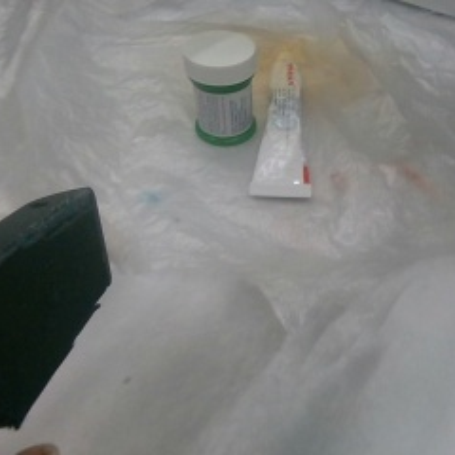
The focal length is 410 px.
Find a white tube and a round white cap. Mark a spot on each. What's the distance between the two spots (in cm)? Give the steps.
White tube: at (279, 181), depth ≈ 23.1 cm
Round white cap: at (218, 52), depth ≈ 22.5 cm
Difference in the image plane ≈ 7.8 cm
Depth difference = 23.1 - 22.5 = 0.6 cm
Total distance = √(difference in the image plane² + depth difference²) = √(7.8² + 0.6²) = 7.8 cm
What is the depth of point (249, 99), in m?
0.24
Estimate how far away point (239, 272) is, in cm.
19.7
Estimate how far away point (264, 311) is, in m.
0.18
